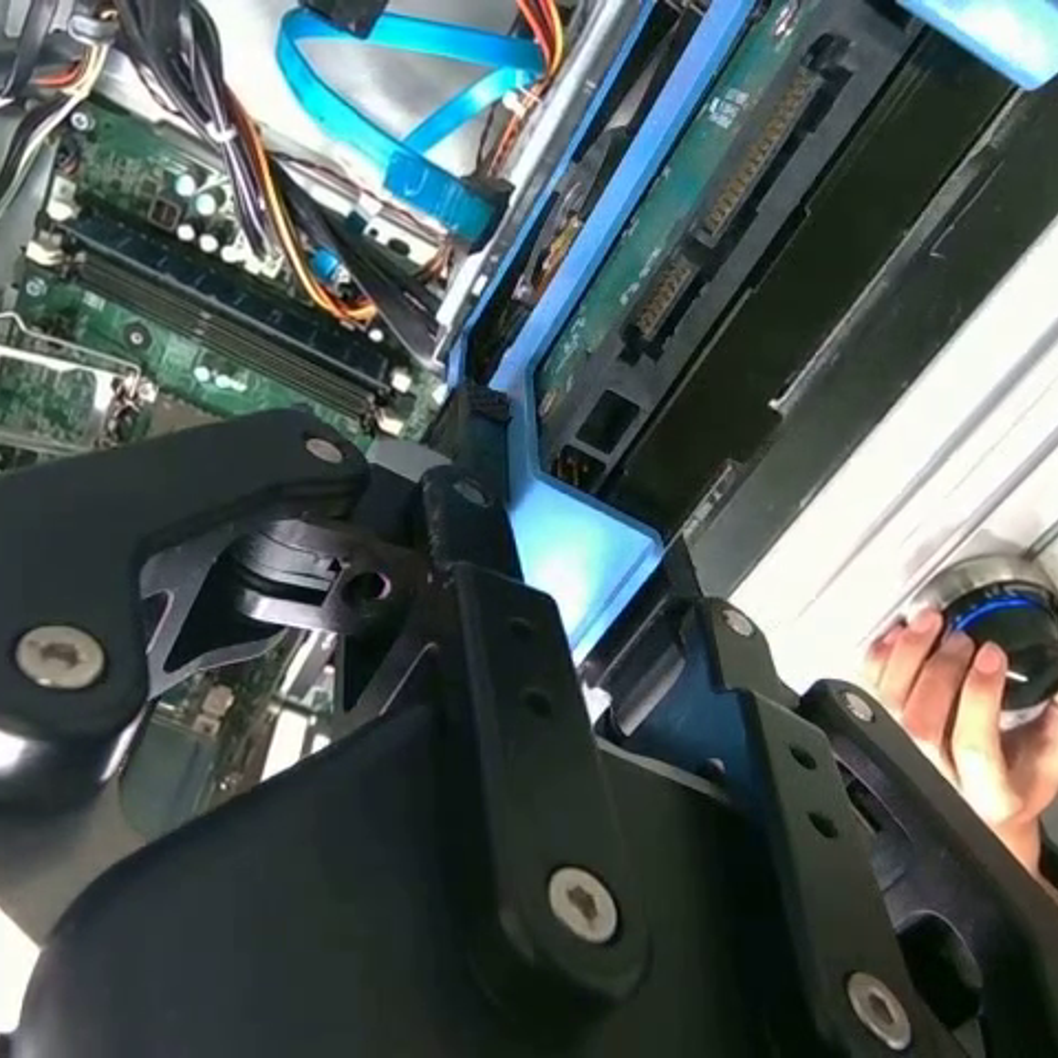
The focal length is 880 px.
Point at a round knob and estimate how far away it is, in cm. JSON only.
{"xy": [1010, 620], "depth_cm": 41.9}
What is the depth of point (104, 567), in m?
0.075
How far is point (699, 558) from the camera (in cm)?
23.4
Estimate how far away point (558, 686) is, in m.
0.084
